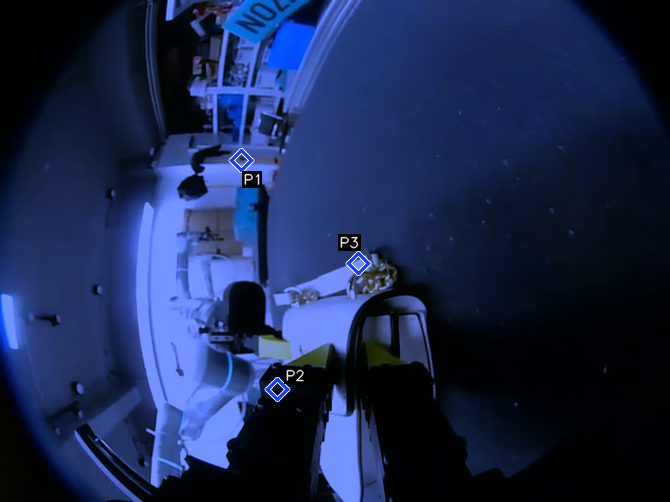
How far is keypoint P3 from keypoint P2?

about 11.3 cm

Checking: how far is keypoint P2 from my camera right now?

about 6.9 cm

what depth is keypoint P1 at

about 293.3 cm

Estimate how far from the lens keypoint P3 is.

about 16.7 cm

